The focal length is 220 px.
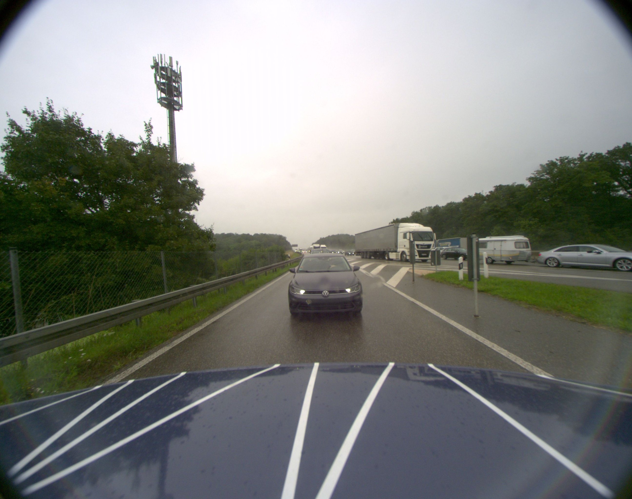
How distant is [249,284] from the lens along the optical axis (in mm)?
11739

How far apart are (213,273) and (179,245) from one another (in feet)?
7.84

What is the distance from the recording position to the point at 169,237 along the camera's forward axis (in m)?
7.63

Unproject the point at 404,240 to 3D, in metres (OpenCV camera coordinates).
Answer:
(8.64, -1.09, 21.95)

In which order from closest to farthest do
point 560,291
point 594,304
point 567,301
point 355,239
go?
1. point 594,304
2. point 567,301
3. point 560,291
4. point 355,239

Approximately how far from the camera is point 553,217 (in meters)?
58.9

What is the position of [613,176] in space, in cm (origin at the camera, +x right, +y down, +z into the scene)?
(7724, -1980, 5787)

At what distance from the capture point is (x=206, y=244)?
9.36 meters

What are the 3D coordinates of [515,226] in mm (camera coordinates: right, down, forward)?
(68946, -8837, 77146)

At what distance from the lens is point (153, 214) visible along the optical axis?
768 cm

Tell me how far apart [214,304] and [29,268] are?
17.4ft

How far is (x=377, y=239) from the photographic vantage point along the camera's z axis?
2798 centimetres

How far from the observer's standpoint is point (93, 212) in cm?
843

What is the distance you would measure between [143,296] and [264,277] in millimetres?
8242

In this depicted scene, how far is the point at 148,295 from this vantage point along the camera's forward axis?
6979 millimetres

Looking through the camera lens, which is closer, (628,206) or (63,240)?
(63,240)

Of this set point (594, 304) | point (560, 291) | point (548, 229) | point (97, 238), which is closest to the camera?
point (594, 304)

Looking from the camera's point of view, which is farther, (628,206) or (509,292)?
(628,206)

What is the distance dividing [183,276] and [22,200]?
4.13m

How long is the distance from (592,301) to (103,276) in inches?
511

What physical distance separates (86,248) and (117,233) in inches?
34.0

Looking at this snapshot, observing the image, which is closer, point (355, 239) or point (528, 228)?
point (355, 239)

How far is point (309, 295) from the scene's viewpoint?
201 inches
